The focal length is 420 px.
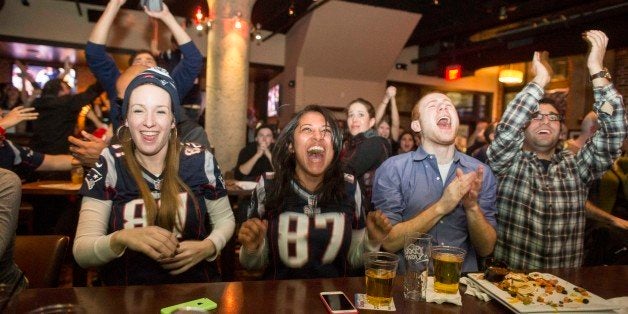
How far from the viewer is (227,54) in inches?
230

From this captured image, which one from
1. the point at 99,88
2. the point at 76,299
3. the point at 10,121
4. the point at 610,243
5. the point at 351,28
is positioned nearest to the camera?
the point at 76,299

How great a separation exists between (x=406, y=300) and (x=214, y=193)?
3.34 ft

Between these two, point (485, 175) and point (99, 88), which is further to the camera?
point (99, 88)

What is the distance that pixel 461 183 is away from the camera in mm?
1828

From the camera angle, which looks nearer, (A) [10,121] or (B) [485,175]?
(B) [485,175]

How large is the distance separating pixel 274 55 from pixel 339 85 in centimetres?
186

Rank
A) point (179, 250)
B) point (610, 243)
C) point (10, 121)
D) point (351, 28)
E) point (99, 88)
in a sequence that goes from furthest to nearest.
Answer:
point (351, 28) > point (99, 88) > point (610, 243) > point (10, 121) > point (179, 250)

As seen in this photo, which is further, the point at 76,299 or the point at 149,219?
the point at 149,219

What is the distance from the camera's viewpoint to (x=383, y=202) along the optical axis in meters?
2.16

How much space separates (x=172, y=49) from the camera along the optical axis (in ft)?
13.8

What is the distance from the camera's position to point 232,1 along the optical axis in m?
5.79

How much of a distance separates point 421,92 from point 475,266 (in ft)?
35.3

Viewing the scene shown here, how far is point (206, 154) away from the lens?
2016mm

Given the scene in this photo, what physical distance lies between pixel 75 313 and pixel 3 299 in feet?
0.64

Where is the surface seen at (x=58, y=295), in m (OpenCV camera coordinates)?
(-0.78, 0.42, 1.28)

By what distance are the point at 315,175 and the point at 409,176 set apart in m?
0.52

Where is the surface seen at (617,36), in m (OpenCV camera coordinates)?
(4.91, -1.95, 6.74)

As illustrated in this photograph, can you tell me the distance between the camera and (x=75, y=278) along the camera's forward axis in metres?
3.04

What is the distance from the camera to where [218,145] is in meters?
5.85

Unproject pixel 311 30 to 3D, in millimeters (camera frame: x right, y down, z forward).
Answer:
(-56, -2812, 9258)

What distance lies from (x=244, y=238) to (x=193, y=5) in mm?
8008

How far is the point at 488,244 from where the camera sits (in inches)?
79.1
